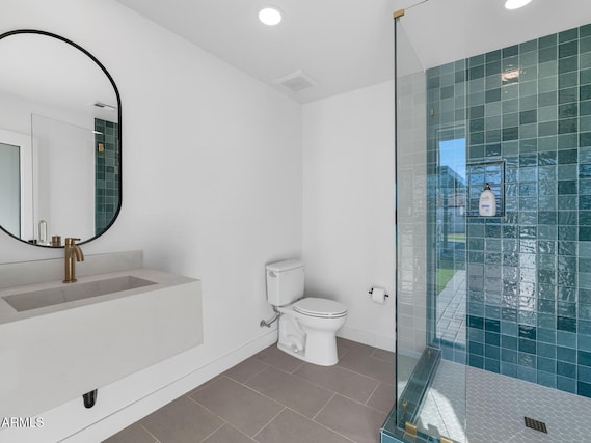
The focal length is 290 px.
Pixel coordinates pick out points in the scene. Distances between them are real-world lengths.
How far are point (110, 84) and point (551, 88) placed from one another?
9.34ft

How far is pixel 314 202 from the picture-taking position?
3.10m

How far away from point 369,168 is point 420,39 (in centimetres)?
119

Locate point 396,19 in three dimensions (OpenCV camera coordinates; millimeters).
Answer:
(552, -1107, 1571)

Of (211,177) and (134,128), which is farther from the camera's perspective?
(211,177)

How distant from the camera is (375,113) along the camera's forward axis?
269 cm

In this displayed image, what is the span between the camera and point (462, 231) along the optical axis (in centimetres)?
170

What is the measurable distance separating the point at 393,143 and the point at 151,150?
1.95 m

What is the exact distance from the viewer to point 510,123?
213 centimetres

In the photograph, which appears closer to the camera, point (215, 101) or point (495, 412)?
point (495, 412)

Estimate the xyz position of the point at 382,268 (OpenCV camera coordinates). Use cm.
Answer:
(81, 43, 266)

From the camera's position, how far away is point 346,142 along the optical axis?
9.39 ft

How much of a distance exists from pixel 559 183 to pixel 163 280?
2594 millimetres

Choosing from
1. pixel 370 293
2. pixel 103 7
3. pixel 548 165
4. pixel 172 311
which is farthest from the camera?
pixel 370 293

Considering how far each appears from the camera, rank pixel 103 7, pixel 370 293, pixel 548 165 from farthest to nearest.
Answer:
pixel 370 293 → pixel 548 165 → pixel 103 7

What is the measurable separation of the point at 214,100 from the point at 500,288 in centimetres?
262

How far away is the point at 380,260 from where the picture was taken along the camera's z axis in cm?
267

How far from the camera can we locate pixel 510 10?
1740mm

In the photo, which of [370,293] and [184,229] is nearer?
[184,229]

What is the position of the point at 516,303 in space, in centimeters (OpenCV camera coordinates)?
(165, 61, 212)

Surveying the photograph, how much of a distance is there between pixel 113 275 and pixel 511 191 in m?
2.70

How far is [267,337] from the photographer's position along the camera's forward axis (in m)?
2.69

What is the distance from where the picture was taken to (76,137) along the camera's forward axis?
156 cm
